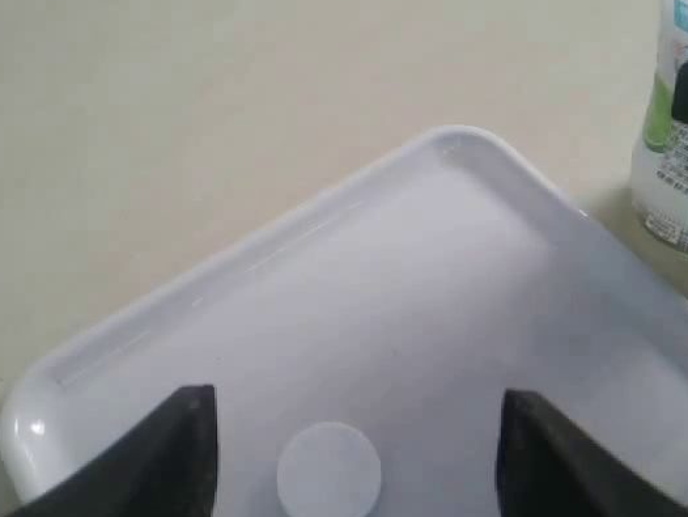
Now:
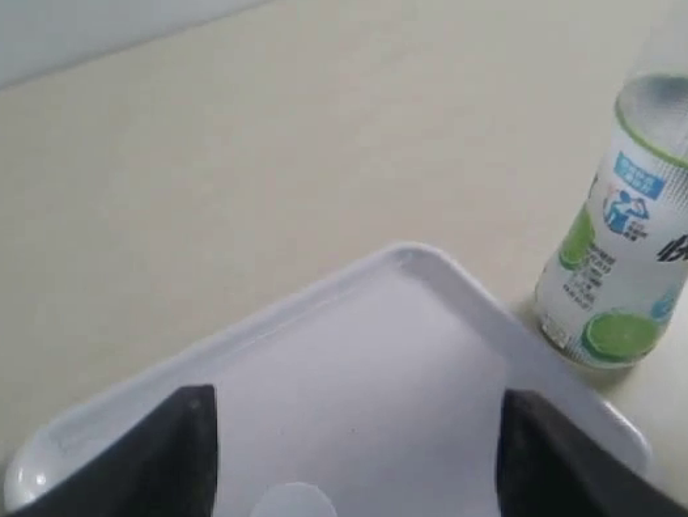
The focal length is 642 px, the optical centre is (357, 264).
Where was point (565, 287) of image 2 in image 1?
[659, 174]
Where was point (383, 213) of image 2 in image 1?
[423, 89]
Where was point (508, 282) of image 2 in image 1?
[577, 168]
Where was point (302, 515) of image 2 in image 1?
[338, 460]
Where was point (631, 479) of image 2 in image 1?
on the gripper
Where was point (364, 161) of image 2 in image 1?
[397, 23]
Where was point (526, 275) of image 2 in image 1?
[600, 159]
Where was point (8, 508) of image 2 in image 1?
[5, 458]
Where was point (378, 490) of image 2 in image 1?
[426, 427]
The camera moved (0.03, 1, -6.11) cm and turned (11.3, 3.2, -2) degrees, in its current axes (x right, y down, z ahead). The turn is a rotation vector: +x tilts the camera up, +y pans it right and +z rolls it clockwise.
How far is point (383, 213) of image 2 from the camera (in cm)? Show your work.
In image 1: (423, 89)
Lens distortion: small
With the camera's turn undone = (423, 89) rotated by (-11.3, -3.2, 2) degrees = (389, 222)
Shift in y = 222 - 213 = 9 px, too small to triangulate
Depth by eye ≈ 43.6 cm
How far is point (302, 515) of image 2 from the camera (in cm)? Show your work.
In image 1: (338, 460)
Lens distortion: small
With the camera's turn undone = (338, 460) rotated by (-11.3, -3.2, 2) degrees = (289, 609)
Shift in y = 609 - 515 = 94 px
Pixels from centre = 609 - 264 = 345 px
Depth = (focal length * move down - pixels from centre * move ahead) / shift = (642 * 1 - 345 * (-6.11)) / 94 = (642 - (-2107.95)) / 94 = 2749.95 / 94 = 29.3 cm
